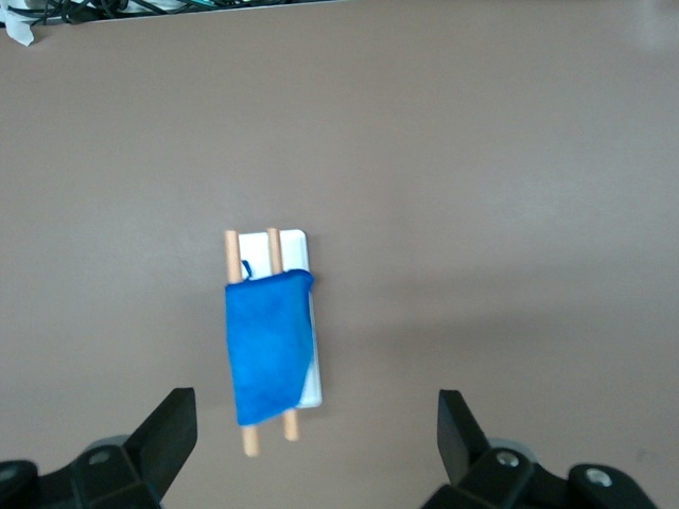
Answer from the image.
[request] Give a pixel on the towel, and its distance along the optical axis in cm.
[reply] (271, 344), 44.5 cm
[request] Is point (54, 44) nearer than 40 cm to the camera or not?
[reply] no
